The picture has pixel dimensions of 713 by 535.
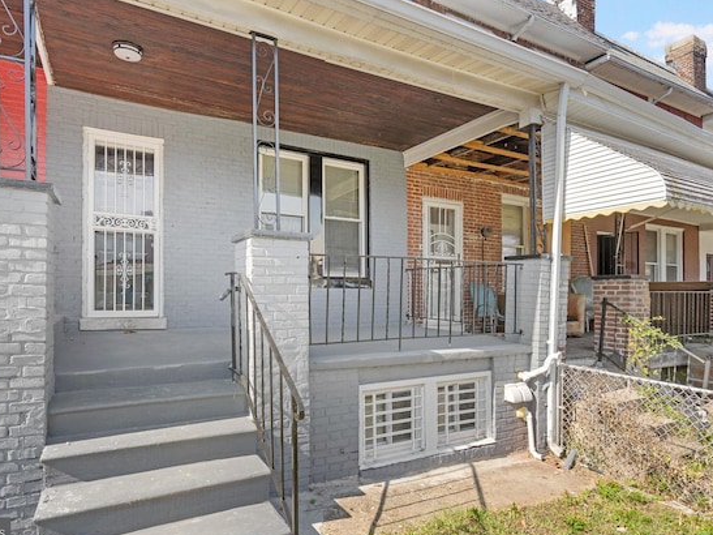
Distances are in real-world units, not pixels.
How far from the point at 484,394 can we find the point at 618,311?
214cm

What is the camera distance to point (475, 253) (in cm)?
736

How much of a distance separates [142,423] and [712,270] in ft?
47.8

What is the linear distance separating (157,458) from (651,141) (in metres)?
6.89

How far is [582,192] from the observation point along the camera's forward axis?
451 cm

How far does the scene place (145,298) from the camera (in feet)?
15.4

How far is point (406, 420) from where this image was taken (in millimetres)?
4110

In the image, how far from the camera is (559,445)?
4.45m

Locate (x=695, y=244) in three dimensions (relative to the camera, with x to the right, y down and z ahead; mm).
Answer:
(8841, -594, 11327)

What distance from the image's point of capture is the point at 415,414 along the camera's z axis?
4150 mm

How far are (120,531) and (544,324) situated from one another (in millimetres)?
4162

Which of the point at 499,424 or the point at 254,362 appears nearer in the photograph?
the point at 254,362

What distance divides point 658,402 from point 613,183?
6.99 ft

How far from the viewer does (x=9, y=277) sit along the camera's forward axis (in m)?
2.33

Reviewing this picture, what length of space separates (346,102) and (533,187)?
231 centimetres

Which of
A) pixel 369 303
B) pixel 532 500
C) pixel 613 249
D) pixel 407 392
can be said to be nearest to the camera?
pixel 532 500

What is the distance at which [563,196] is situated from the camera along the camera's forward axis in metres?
4.64

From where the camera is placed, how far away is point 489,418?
14.6ft

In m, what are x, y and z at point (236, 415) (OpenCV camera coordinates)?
(-0.88, 1.08, 2.99)

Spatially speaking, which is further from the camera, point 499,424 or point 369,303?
point 369,303

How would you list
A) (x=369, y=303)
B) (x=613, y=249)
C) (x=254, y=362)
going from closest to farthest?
(x=254, y=362)
(x=369, y=303)
(x=613, y=249)

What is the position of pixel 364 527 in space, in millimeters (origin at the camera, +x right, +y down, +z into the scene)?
(50, 1817, 2910)

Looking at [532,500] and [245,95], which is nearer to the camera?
[532,500]
